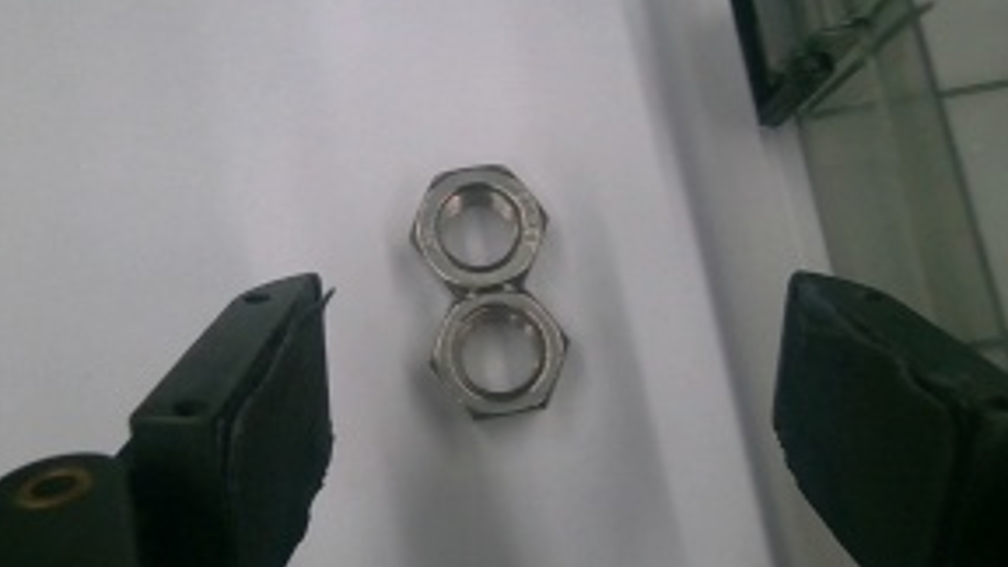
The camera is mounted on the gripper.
Q: In the real world, how wide is the shiny steel hex nut at (505,306)? In inches, please.
A: ~0.9in.
Q: Distance of the shiny steel hex nut at (505,306) from the lens? In inches, please.
A: ~5.0in.
